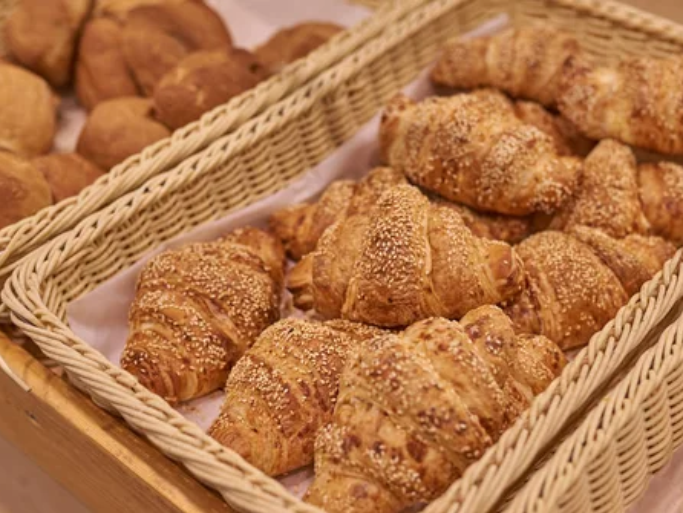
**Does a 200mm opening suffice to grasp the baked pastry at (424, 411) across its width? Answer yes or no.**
Yes.

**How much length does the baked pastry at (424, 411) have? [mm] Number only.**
142

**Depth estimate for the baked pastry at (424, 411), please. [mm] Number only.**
676

